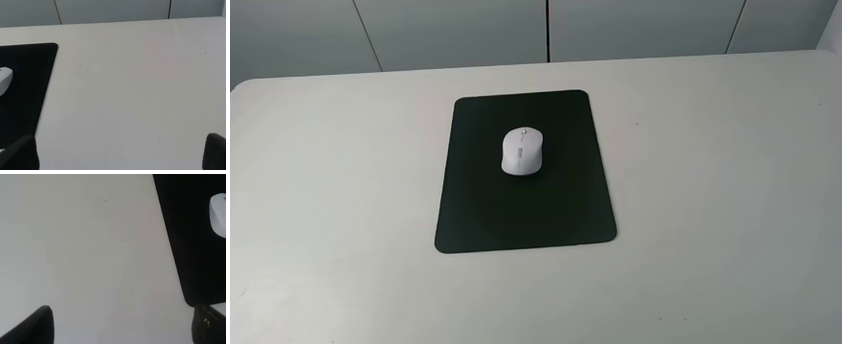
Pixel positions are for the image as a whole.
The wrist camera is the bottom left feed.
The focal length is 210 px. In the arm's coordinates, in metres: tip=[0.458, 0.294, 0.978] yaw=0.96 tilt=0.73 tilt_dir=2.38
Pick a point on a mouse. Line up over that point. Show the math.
Mouse: pixel (219, 213)
Going straight down, the gripper lands at: (96, 324)
Gap right in the picture ≈ 0.227 m
Gap up in the picture ≈ 0.200 m
Picture right, in the arm's axes = (cos(yaw), sin(yaw)) = (cos(0.96), sin(0.96)) = (0.574, 0.819)
Picture up, in the arm's axes = (-sin(yaw), cos(yaw)) = (-0.819, 0.574)
Move = gap right * picture right + gap up * picture up = 0.227 * (0.574, 0.819) + 0.200 * (-0.819, 0.574) = (-0.034, 0.301) m
New position = tip + move = (0.458, 0.294) + (-0.034, 0.301) = (0.424, 0.595) m
Distance to move = sqrt((-0.034)^2 + 0.301^2) = 0.303 m
Lined up already (within 0.02 m)? 0.303 >= 0.02, so no
